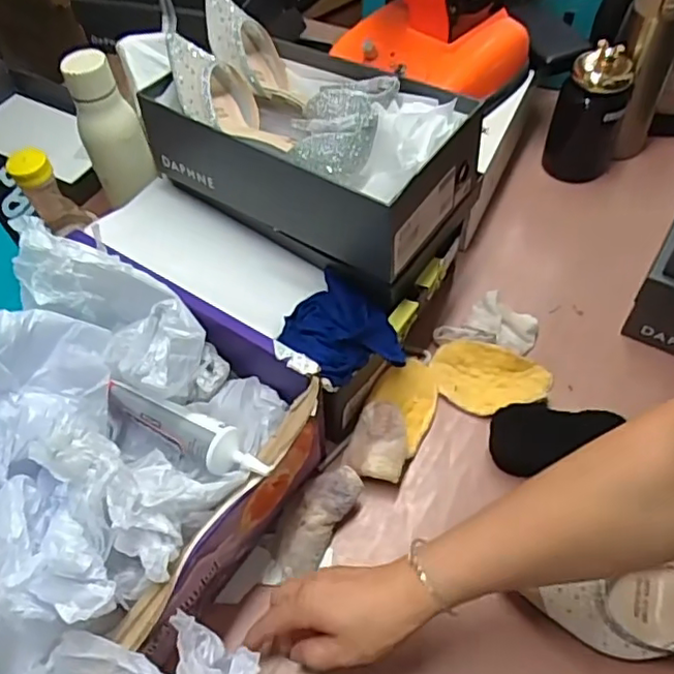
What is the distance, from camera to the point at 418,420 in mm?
636

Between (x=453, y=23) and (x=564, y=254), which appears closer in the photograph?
(x=453, y=23)

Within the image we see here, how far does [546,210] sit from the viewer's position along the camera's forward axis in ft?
2.75

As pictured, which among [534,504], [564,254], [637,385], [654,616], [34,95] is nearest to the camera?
[534,504]

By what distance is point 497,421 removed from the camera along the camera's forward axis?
62.3cm

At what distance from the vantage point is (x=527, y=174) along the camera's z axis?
0.87 meters

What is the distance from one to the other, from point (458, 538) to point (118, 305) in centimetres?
33.4

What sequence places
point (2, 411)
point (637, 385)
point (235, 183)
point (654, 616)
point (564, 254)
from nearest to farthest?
1. point (2, 411)
2. point (654, 616)
3. point (235, 183)
4. point (637, 385)
5. point (564, 254)

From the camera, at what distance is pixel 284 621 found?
47.9 cm

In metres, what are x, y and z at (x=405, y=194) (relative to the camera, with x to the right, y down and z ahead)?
(0.054, -0.112, 0.507)

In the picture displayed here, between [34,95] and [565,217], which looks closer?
[565,217]

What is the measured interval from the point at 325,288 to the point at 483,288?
208 mm

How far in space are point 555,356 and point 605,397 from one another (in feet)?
0.20

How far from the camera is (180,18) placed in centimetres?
91.7

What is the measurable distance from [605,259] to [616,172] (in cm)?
15.5

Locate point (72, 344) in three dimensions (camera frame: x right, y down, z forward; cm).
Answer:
(-20.4, 0.6, 48.6)

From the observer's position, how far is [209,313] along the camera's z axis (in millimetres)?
545

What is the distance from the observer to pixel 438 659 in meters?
0.53

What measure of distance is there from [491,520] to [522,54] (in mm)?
567

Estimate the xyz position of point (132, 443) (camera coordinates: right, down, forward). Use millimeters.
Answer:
(-175, 91, 543)

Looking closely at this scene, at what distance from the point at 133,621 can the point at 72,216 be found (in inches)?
17.38

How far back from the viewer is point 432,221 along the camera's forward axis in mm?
571

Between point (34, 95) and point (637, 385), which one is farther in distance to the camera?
point (34, 95)
